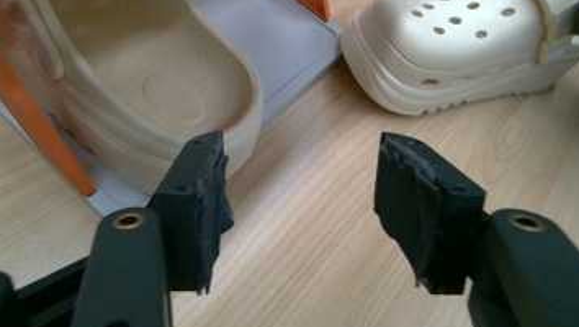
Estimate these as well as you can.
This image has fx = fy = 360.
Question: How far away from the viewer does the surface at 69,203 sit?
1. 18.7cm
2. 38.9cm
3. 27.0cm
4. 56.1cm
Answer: 1. 18.7cm

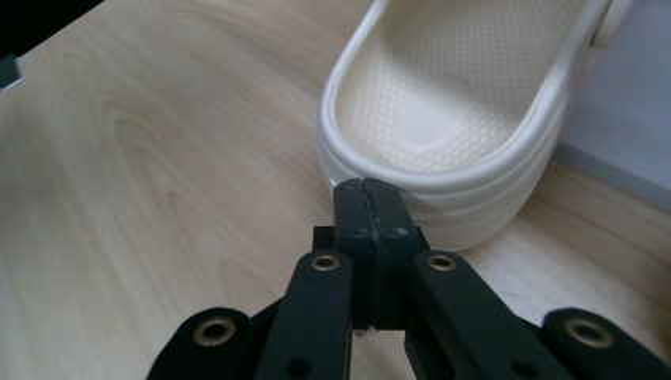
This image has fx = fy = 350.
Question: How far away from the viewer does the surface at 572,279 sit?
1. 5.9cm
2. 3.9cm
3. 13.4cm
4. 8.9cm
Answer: 3. 13.4cm

